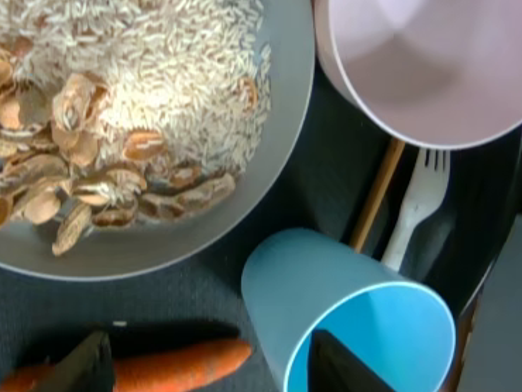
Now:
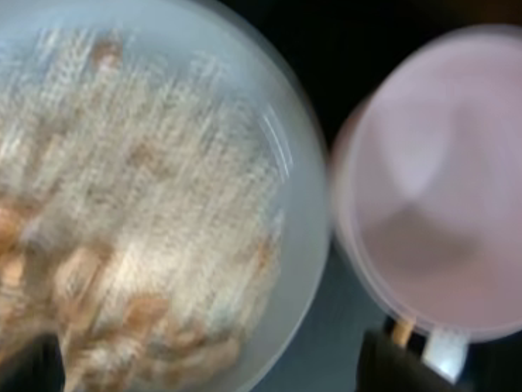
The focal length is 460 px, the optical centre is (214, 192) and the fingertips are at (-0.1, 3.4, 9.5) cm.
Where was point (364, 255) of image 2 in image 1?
[347, 85]
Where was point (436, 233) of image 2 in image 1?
[421, 63]
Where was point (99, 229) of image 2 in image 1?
[89, 61]
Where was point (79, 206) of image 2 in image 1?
[67, 40]
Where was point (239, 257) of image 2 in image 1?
[228, 93]
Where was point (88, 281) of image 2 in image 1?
[84, 115]
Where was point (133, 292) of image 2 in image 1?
[129, 128]
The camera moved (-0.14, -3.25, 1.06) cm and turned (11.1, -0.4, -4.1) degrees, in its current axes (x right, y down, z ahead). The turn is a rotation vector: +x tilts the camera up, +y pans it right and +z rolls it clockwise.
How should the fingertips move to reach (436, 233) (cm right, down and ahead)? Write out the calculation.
Match in image 1: (421, 63)
Lens distortion: small
With the camera's turn undone = (421, 63) rotated by (-11.1, 0.4, 4.1) degrees = (424, 170)
Shift in y = 170 − 233 = -63 px
Pixels from centre = 170 − 192 = -22 px
Depth = (focal length × move down − pixels from centre × move ahead) / shift = (460 × (-3.25) − (-22) × 1.06) / (-63) = (-1495 − (-23.32)) / (-63) = -1471.68 / (-63) = 23.4 cm
Right of the camera ≈ 11.5 cm
Down from the camera ≈ 2.1 cm
From the fingertips = (right, down, depth) − fingertips = (11.5, 2.1, 23.4) − (-0.1, 3.4, 9.5) = (11.6, -1.3, 13.9) cm
Between the fingers? no
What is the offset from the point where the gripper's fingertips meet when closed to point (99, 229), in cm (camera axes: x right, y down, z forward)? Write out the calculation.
Match in image 1: (89, 61)
Lens distortion: small
With the camera's turn undone = (89, 61) rotated by (-11.1, 0.4, 4.1) degrees = (103, 145)
Shift in y = 145 − 229 = -84 px
Pixels from centre = 145 − 192 = -47 px
Depth = (focal length × move down − pixels from centre × move ahead) / shift = (460 × (-3.25) − (-47) × 1.06) / (-84) = (-1495 − (-49.82)) / (-84) = -1445.18 / (-84) = 17.2 cm
Right of the camera = (x − centre x) × depth / focal length = (99 − 214) × 17.2 / 460 = -4.3 cm
Down from the camera = (y − centre y) × depth / focal length = (229 − 192) × 17.2 / 460 = 1.4 cm
From the fingertips = (right, down, depth) − fingertips = (-4.3, 1.4, 17.2) − (-0.1, 3.4, 9.5) = (-4.2, -2.0, 7.7) cm
Between the fingers? no
